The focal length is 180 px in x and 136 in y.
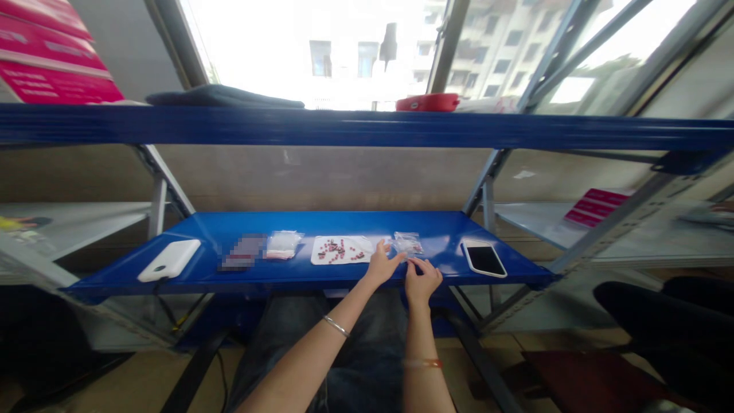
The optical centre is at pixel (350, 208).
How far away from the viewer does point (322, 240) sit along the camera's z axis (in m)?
0.559

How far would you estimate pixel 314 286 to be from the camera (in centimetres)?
56.6

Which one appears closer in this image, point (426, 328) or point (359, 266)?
point (426, 328)

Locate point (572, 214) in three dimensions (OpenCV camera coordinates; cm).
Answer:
(73.6, 2.7, 60.6)

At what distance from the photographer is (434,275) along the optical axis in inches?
15.89

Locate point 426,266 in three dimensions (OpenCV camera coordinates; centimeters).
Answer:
(17.6, 18.0, 42.4)

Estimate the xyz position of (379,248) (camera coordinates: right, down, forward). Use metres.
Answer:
(0.069, 0.127, 0.430)

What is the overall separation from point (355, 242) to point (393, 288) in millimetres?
229

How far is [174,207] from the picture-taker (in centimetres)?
70.0

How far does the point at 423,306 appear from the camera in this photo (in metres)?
0.352

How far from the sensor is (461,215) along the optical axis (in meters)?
0.811

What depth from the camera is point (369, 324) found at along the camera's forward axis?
43.2 cm

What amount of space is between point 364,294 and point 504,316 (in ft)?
2.046

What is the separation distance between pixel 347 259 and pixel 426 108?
17.53 inches

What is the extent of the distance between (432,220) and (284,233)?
0.610m

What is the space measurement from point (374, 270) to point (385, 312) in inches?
7.82

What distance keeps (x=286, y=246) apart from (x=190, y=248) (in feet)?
0.827

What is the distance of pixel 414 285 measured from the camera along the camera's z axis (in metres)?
0.379

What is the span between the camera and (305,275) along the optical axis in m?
0.457
